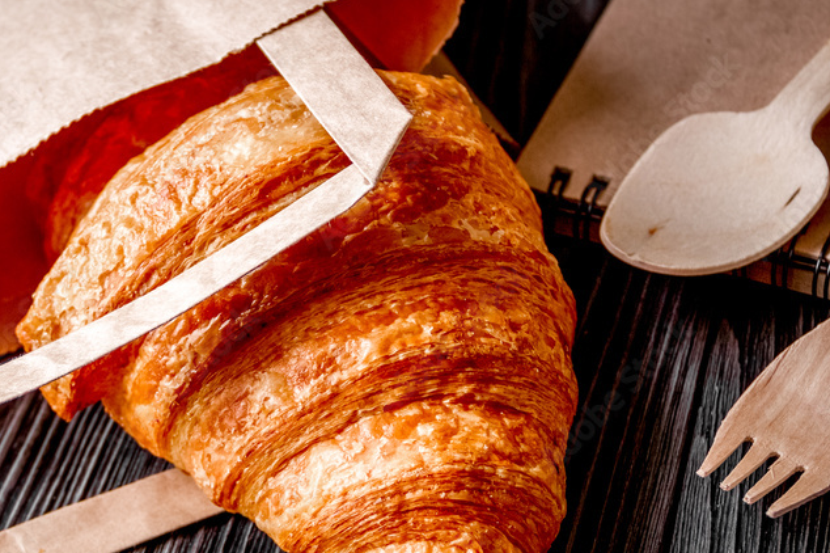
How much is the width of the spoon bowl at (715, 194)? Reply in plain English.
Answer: Just about 0.03 m.
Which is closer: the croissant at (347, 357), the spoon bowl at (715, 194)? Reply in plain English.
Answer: That would be the croissant.
